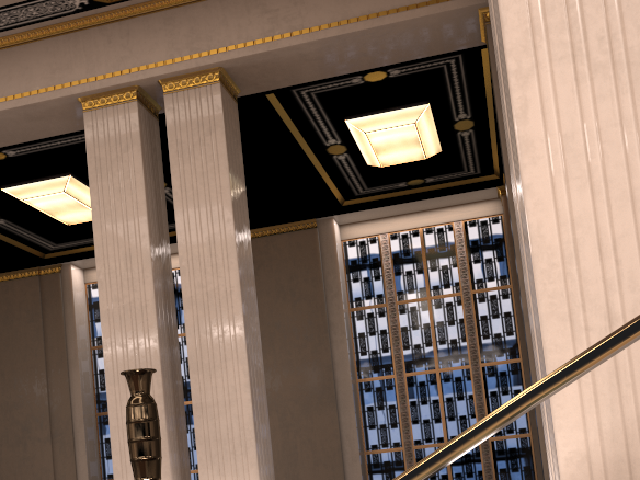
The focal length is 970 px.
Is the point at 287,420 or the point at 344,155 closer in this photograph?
the point at 344,155

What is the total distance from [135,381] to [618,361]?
21.5ft

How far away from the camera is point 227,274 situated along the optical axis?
36.0 feet

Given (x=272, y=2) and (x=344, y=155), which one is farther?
(x=344, y=155)

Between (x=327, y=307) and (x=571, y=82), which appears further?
(x=327, y=307)

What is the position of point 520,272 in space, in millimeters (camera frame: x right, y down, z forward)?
(2081, 350, 10302)

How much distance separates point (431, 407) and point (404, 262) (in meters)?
2.72

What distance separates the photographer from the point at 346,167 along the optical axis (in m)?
15.9

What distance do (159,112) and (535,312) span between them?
29.6ft

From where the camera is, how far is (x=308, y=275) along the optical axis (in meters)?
17.8

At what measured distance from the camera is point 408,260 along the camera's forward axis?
59.5ft

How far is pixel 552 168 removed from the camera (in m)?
3.94

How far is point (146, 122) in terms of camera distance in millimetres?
11915

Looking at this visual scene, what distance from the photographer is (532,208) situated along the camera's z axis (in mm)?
3916

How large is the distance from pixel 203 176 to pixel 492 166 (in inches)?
271

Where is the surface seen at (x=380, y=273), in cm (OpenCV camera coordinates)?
(113, 63, 1819)

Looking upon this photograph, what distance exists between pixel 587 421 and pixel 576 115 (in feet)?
3.91

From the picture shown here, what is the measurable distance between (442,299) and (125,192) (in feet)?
26.1

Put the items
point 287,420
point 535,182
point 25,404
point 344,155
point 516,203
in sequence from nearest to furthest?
point 535,182 → point 516,203 → point 344,155 → point 287,420 → point 25,404

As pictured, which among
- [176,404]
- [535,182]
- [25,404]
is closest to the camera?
[535,182]

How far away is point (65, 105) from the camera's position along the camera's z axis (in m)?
12.0

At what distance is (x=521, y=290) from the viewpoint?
10259mm

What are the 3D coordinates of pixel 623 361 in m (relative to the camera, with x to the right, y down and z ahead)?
(1.14, 0.46, 3.70)
